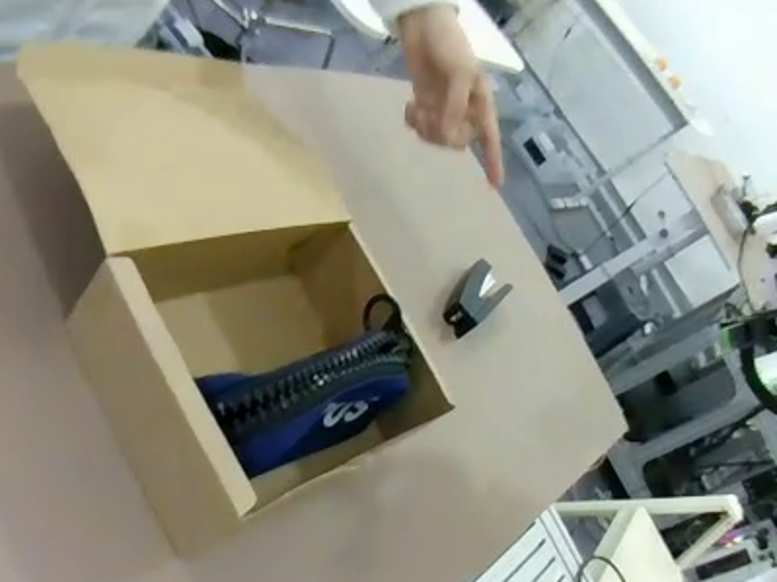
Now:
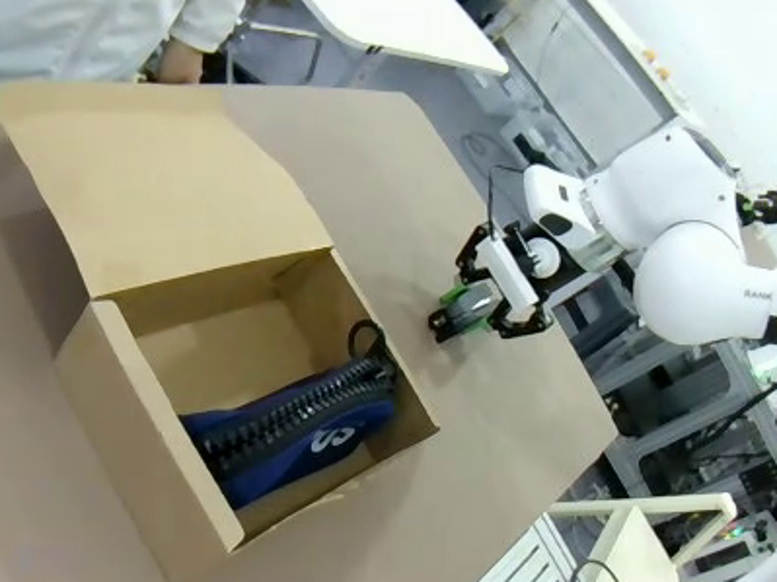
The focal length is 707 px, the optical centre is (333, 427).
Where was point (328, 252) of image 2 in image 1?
[345, 225]
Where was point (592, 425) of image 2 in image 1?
[603, 417]
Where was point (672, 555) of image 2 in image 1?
[676, 558]
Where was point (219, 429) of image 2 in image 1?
[233, 391]
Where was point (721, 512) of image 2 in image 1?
[726, 515]
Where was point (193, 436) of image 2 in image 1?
[208, 398]
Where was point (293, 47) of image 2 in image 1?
[307, 44]
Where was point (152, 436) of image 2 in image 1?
[165, 397]
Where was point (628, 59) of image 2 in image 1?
[639, 66]
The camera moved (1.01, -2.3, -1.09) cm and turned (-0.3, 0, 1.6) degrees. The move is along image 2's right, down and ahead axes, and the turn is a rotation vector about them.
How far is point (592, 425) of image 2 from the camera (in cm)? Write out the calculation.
Match in image 1: (603, 417)
Lens distortion: too large to triangulate
Estimated depth ≈ 91.3 cm
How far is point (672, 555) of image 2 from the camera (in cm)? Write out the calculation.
Match in image 1: (676, 558)
Lens distortion: too large to triangulate
Estimated depth ≈ 140.6 cm
